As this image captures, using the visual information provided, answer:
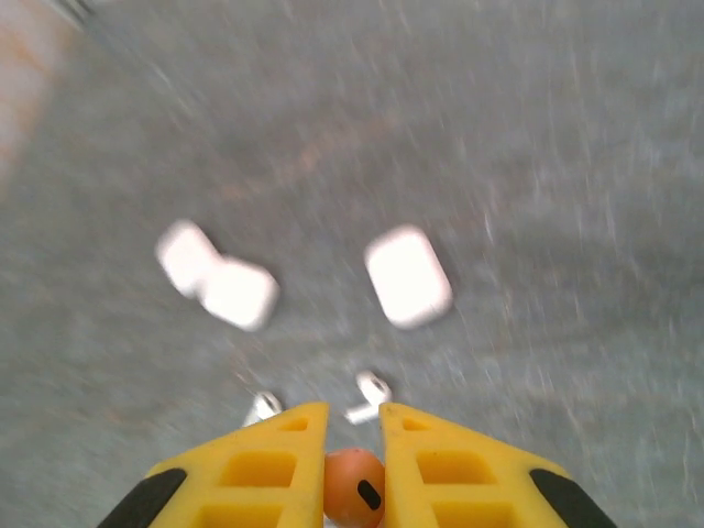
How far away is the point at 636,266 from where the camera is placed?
0.238m

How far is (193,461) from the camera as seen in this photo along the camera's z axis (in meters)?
0.066

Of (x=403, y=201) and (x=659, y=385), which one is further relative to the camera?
(x=403, y=201)

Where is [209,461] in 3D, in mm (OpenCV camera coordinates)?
(-23, 31, 66)

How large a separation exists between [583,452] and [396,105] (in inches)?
10.56

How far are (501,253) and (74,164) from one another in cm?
48.6

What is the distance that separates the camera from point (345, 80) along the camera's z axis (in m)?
0.373

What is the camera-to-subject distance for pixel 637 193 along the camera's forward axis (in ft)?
0.824

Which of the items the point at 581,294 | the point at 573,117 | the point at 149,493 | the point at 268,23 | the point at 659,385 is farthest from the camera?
the point at 268,23

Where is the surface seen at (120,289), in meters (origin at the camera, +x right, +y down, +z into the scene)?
(-0.216, 0.027, 0.390)

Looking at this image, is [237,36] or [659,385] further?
[237,36]

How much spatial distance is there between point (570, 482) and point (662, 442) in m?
0.197

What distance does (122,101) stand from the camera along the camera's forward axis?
500mm

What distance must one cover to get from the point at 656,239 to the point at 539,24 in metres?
0.184

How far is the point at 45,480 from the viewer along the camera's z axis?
34.7 centimetres

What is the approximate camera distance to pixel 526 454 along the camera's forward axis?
0.223ft

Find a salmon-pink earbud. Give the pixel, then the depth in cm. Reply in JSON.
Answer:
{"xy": [354, 486], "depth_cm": 8.3}

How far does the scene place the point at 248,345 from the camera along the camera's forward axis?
31.7 centimetres
